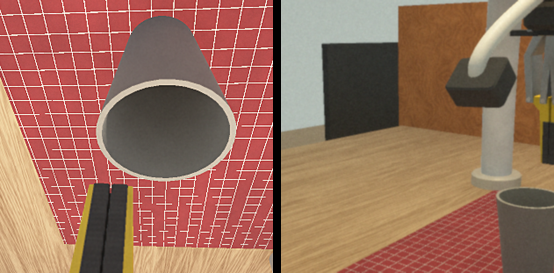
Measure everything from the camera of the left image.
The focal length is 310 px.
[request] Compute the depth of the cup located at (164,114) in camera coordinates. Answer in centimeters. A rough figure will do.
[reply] 22 cm or so.
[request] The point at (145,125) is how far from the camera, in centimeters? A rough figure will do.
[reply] I'd estimate 21 cm.
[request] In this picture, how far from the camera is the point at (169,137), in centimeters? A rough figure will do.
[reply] It's 21 cm away.
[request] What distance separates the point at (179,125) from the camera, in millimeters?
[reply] About 210 mm from the camera.
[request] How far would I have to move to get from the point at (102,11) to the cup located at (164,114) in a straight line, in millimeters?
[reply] Estimated: 83 mm.
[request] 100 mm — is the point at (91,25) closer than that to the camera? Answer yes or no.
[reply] no
